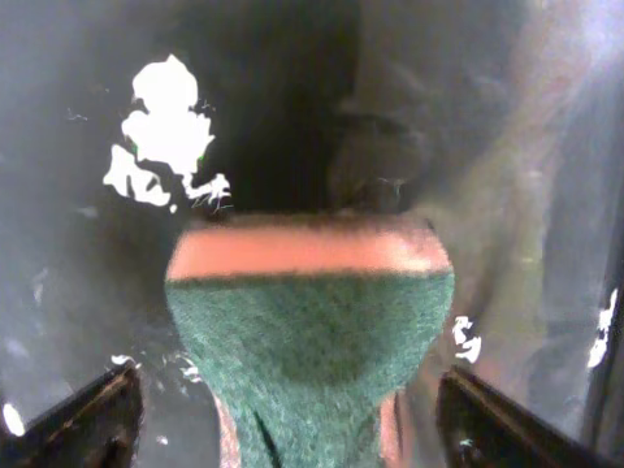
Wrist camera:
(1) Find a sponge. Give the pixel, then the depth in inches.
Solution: 306,324, 3 inches
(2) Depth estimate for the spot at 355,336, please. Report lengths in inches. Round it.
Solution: 3 inches
